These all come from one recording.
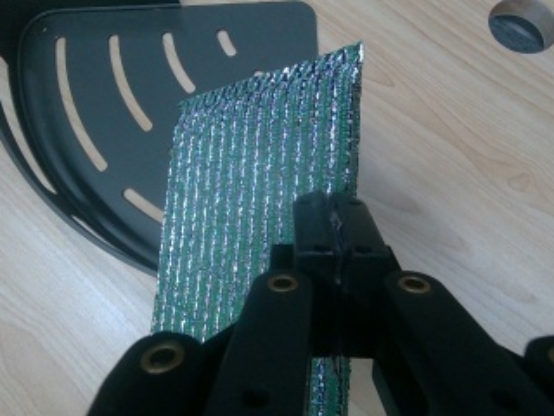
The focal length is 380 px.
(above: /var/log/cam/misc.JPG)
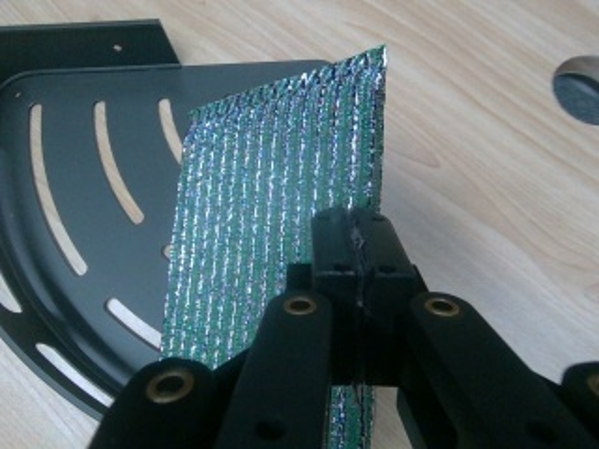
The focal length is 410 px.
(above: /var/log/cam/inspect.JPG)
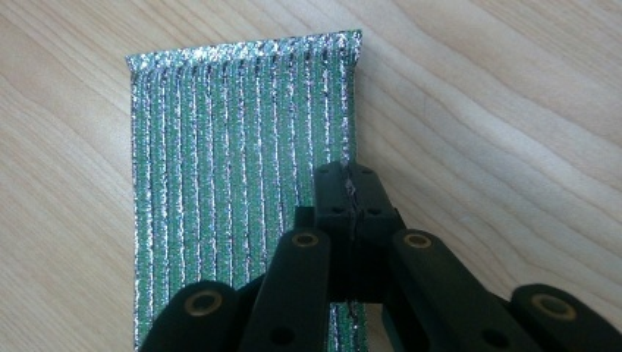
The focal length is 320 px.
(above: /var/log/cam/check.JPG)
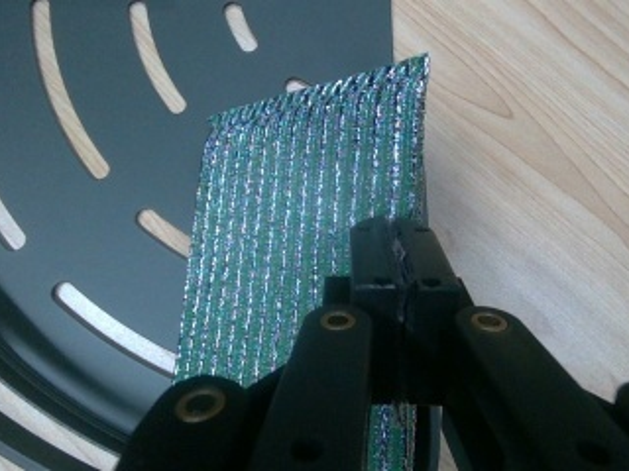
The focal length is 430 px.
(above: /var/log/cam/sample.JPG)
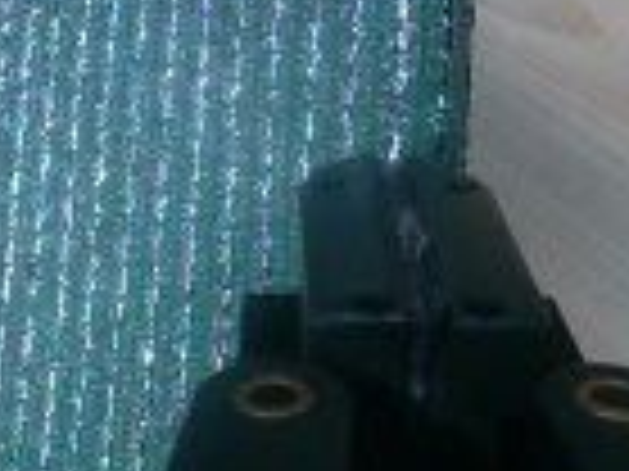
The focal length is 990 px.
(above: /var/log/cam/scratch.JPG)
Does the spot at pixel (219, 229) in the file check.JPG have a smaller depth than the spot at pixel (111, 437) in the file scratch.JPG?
Yep.
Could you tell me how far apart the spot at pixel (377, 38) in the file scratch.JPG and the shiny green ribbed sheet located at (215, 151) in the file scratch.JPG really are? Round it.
Approximately 3 cm.
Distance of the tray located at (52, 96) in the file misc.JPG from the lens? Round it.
Approximately 27 cm.
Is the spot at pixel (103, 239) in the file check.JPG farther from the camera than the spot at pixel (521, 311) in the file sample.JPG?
Nope.
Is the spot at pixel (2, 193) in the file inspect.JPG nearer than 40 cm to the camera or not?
Yep.
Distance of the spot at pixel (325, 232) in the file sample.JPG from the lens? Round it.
Approximately 13 cm.
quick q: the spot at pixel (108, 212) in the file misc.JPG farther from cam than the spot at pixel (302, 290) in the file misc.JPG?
Yep.
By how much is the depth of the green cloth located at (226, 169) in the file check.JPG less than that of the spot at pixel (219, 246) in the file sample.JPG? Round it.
5 cm.
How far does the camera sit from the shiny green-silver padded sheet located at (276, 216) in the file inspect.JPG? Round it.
Approximately 14 cm.
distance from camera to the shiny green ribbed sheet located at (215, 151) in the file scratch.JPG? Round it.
Approximately 14 cm.
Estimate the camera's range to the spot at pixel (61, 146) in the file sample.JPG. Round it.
Approximately 18 cm.
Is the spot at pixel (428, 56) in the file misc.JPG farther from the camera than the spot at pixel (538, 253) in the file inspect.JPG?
Yep.
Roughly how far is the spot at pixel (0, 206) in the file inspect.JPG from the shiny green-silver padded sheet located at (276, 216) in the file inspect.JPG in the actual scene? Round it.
Approximately 19 cm.
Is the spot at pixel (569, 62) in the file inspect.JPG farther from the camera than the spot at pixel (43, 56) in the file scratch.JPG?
Yep.
